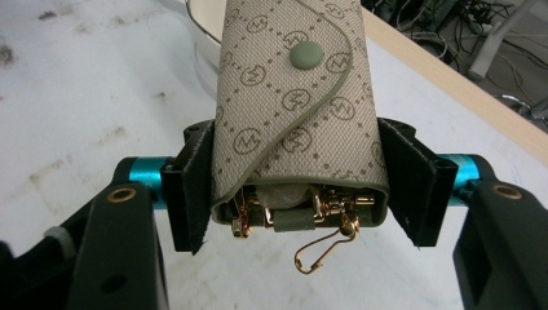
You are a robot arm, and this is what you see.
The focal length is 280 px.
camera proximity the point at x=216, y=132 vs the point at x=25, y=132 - The point at x=216, y=132
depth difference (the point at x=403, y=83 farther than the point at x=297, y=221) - 21.8 cm
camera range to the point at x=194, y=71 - 28.4 cm
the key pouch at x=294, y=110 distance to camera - 9.4 cm
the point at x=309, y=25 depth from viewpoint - 11.0 cm
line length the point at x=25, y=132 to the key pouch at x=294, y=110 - 25.0 cm
